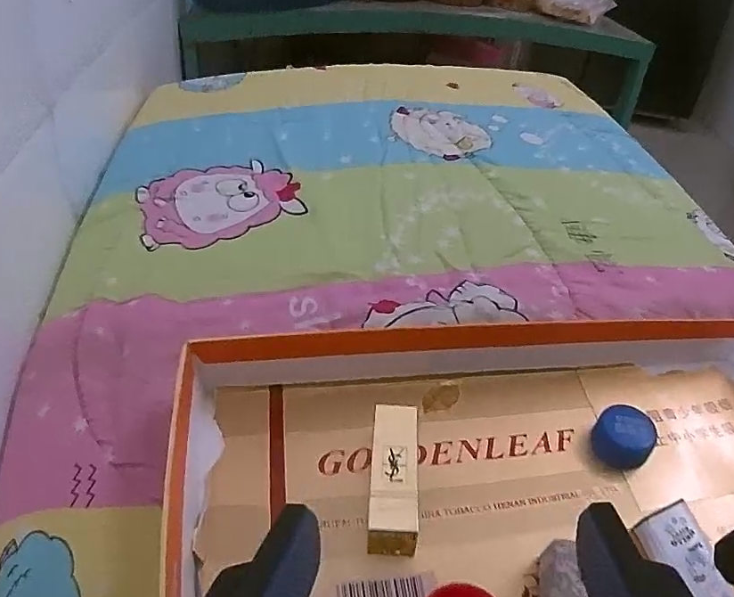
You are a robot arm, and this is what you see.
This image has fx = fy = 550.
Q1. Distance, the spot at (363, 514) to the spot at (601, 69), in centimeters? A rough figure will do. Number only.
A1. 202

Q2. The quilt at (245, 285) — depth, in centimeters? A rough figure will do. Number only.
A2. 30

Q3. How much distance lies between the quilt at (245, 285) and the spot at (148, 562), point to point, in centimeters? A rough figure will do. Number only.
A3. 16

